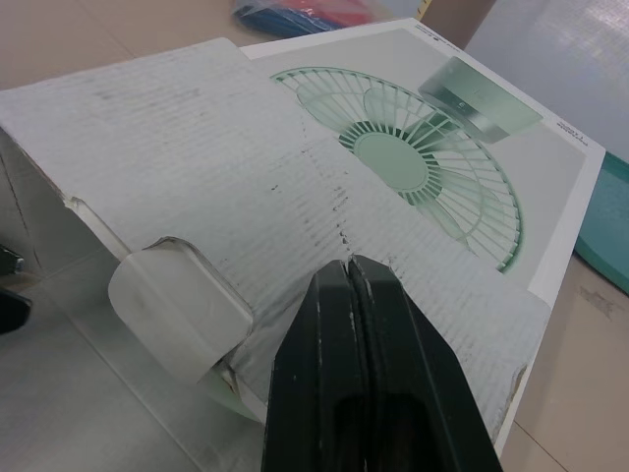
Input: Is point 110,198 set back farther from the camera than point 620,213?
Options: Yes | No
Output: No
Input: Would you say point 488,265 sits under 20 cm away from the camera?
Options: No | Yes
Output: Yes
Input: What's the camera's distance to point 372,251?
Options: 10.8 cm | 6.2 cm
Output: 10.8 cm
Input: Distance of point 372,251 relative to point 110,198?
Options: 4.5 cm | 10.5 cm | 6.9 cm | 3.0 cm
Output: 6.9 cm
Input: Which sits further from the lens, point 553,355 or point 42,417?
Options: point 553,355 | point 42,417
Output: point 553,355
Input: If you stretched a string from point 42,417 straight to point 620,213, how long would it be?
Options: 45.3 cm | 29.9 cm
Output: 45.3 cm
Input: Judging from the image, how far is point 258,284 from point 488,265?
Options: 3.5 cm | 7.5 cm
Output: 7.5 cm
